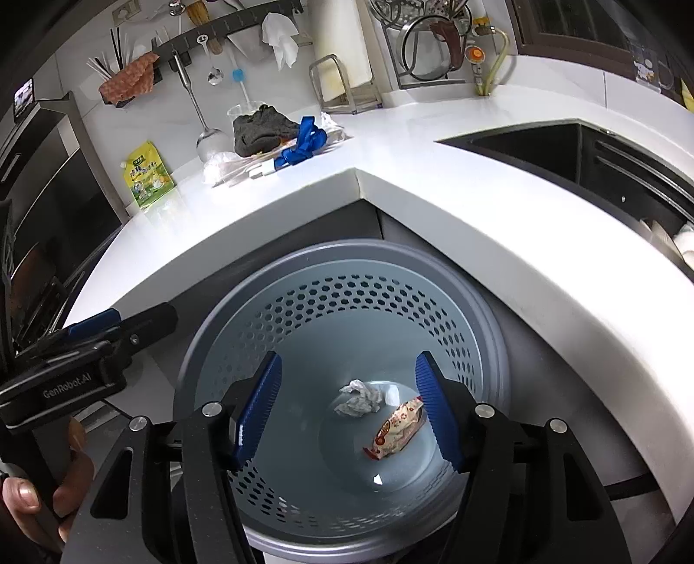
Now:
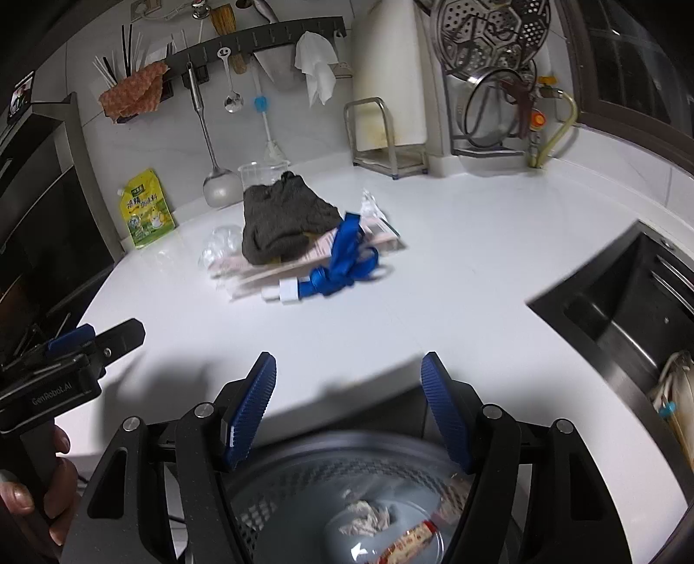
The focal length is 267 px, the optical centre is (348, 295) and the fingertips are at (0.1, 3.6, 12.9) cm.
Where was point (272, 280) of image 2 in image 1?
[256, 164]
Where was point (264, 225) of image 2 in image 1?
[249, 132]
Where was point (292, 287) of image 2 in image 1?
[270, 164]
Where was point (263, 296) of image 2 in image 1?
[250, 176]
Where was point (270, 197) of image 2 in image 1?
[252, 121]
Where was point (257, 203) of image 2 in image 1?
[243, 124]
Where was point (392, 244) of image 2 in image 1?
[340, 134]
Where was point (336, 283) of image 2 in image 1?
[300, 155]
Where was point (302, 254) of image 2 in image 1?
[276, 147]
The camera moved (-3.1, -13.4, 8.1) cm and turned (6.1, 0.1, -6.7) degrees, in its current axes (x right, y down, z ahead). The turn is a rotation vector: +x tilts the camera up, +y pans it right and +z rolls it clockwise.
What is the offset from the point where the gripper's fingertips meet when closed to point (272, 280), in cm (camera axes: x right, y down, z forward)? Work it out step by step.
Same point in image 1: (256, 164)
Lens distortion: too large to triangulate
Depth ≈ 24.8 cm
Right of the camera ≈ -7.3 cm
Down from the camera ≈ -1.5 cm
Offset = (right, down, depth) - fingertips = (-7.3, -1.5, 24.8) - (0.1, 3.6, 12.9) = (-7.4, -5.1, 11.9) cm
Between the fingers? no
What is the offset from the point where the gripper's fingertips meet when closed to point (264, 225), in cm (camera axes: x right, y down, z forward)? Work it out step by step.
Same point in image 1: (249, 132)
Lens distortion: too large to triangulate
Depth ≈ 22.8 cm
Right of the camera ≈ -7.6 cm
Down from the camera ≈ -6.3 cm
Offset = (right, down, depth) - fingertips = (-7.6, -6.3, 22.8) - (0.1, 3.6, 12.9) = (-7.7, -9.9, 9.9) cm
Between the fingers? no
